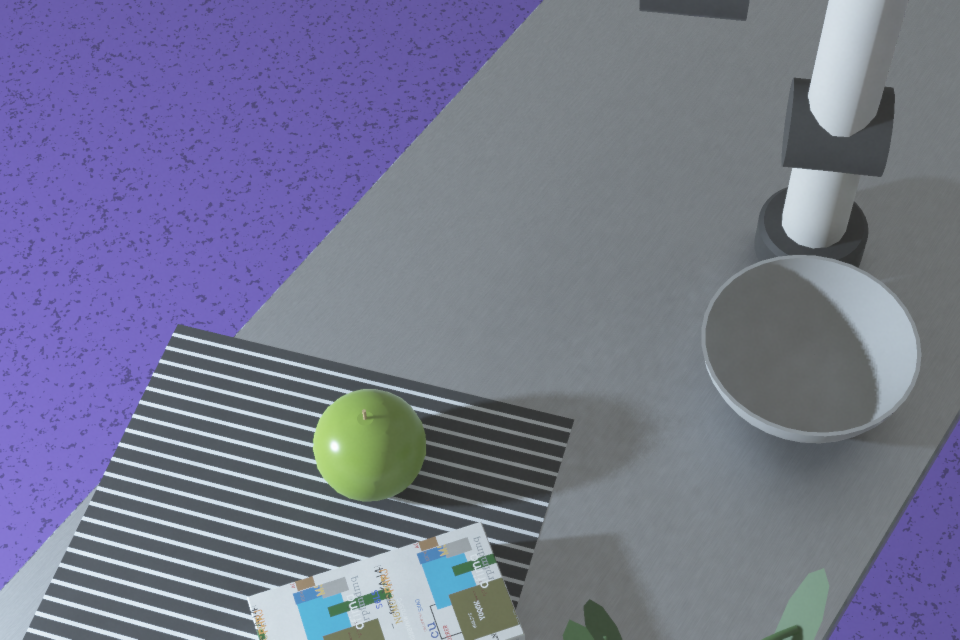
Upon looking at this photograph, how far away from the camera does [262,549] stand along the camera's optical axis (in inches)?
44.03

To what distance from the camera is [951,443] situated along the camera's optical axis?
6.625 feet

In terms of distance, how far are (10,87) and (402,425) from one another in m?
1.549

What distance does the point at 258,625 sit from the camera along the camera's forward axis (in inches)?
41.14

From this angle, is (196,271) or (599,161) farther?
(196,271)

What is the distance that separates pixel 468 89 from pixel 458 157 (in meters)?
0.078

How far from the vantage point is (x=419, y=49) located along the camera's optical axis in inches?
96.17

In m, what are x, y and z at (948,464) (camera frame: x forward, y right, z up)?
(2.002, 0.599, -0.185)

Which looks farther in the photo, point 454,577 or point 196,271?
point 196,271

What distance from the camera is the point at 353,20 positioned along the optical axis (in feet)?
8.146

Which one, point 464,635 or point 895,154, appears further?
point 895,154

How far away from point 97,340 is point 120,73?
1.643 ft

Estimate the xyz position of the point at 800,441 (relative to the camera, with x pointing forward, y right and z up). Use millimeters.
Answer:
(1115, 228, -87)

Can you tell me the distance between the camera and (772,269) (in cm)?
118.8

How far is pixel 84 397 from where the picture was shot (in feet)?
6.877

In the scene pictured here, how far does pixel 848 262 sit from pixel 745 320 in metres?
0.094

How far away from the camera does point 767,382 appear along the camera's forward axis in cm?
118.2
